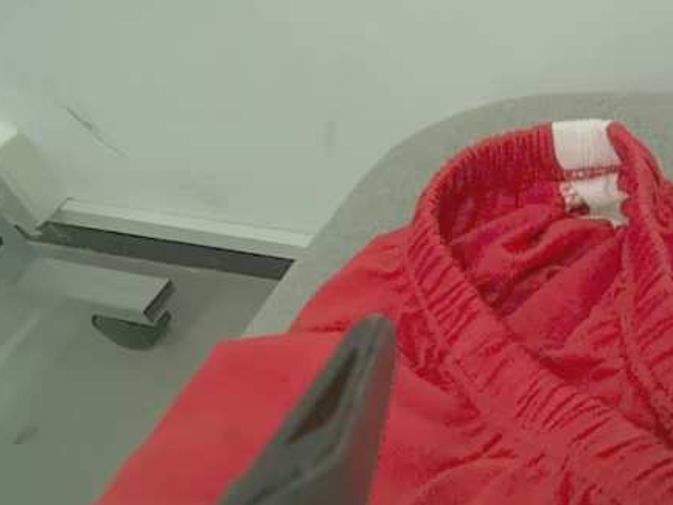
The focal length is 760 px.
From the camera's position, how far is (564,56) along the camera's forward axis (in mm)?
433

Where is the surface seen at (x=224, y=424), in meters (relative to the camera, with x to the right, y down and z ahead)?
(-0.030, 0.048, 0.220)

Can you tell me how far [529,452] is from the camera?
0.163 metres

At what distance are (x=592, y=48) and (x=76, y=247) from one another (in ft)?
1.792

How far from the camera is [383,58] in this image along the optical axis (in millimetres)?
500

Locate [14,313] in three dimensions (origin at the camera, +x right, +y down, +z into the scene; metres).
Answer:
(-0.312, 0.063, 0.844)

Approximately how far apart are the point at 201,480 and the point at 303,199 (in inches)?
16.61

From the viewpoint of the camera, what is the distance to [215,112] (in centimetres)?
60.2

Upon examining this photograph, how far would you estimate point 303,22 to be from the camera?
1.689ft

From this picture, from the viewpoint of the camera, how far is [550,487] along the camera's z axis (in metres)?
0.149

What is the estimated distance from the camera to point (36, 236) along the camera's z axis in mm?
814

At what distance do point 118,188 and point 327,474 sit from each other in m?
0.662

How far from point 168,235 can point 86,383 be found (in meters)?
0.187

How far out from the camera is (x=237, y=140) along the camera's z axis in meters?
0.610

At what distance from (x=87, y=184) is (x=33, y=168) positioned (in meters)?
0.053

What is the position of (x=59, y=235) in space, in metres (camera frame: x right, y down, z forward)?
(-0.250, -0.014, 0.789)

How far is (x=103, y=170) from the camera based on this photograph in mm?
708
